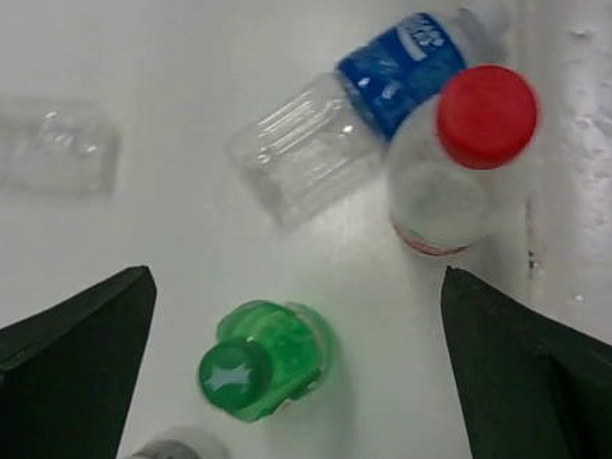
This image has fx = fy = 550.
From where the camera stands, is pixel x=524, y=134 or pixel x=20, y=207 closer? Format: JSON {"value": "pixel x=524, y=134"}
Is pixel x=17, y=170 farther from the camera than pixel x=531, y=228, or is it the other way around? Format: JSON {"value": "pixel x=17, y=170"}
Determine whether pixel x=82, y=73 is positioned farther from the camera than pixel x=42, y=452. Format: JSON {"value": true}
